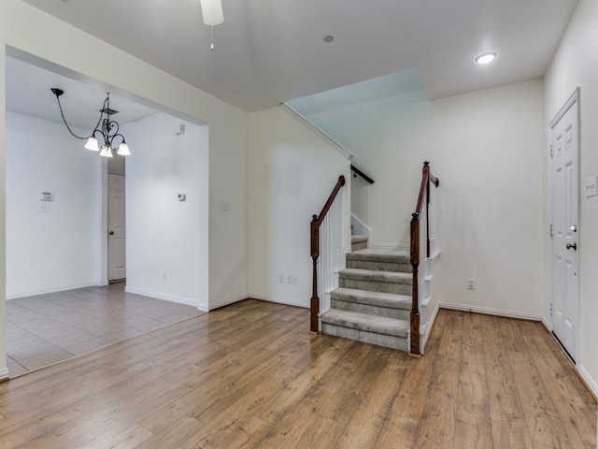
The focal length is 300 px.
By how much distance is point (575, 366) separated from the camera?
2295mm

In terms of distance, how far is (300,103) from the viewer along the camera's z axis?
484 centimetres

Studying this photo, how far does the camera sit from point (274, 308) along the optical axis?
405 cm

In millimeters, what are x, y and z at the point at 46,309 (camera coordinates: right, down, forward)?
(-3299, 1104, 3889)

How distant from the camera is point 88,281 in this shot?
17.5ft

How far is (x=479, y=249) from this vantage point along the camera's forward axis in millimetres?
3652

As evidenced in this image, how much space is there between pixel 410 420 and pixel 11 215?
5.78m

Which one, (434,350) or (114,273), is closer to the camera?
(434,350)

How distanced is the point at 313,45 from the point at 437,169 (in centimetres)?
221

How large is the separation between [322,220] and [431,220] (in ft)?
4.17

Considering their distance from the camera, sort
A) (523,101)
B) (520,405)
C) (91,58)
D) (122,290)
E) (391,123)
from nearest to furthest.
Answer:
(520,405) → (91,58) → (523,101) → (391,123) → (122,290)

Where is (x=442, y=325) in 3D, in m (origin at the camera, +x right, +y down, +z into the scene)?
(1.57, 1.11, 3.27)

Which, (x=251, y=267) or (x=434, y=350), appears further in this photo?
(x=251, y=267)

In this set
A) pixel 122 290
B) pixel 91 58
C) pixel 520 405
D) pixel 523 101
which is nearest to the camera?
pixel 520 405

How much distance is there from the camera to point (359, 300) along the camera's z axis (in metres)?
3.14

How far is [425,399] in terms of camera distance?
1939mm

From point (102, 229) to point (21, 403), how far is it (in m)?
4.14

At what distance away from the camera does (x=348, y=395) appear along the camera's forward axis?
200 centimetres

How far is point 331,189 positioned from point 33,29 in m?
3.14

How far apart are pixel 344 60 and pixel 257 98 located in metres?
1.40

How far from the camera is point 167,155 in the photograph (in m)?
4.47

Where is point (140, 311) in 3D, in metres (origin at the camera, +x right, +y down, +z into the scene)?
(-2.03, 1.12, 3.82)

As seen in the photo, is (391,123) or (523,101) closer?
(523,101)
